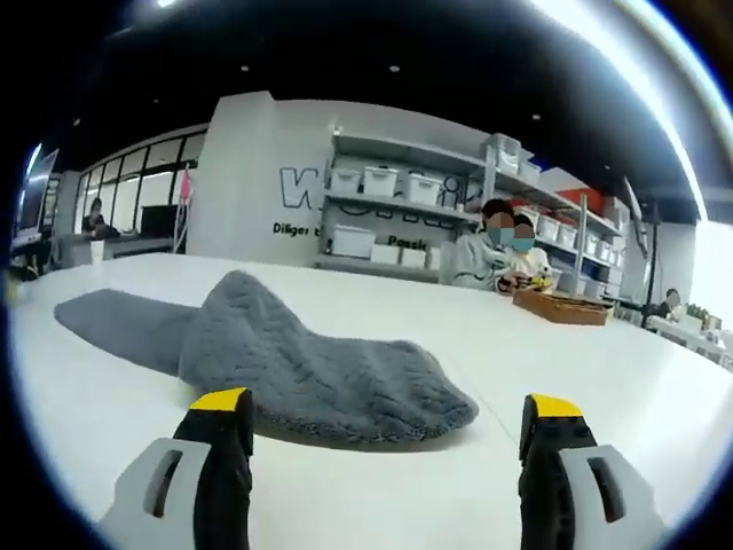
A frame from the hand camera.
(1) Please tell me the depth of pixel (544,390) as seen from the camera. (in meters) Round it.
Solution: 0.23 metres
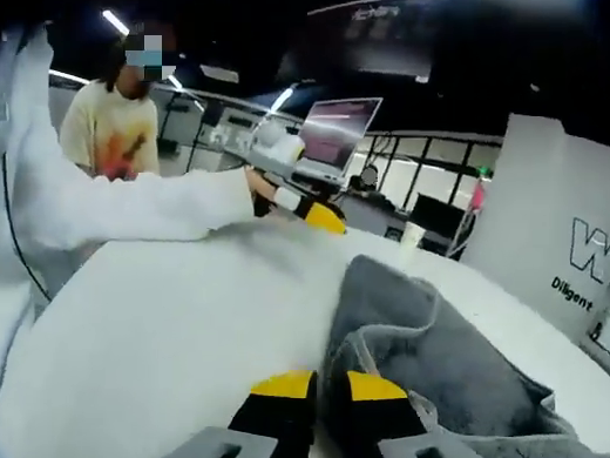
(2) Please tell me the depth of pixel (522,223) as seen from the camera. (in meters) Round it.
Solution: 1.85 metres
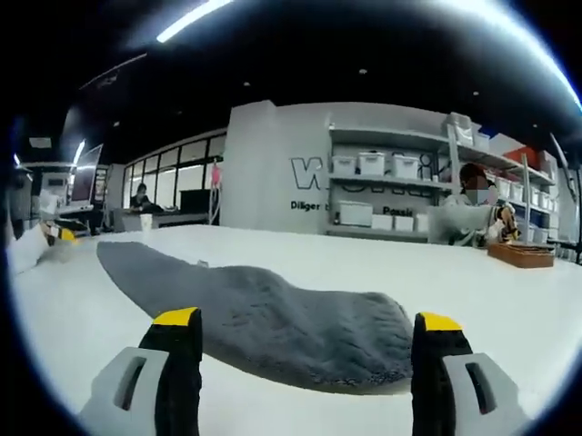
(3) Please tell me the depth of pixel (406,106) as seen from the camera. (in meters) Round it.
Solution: 2.20 metres
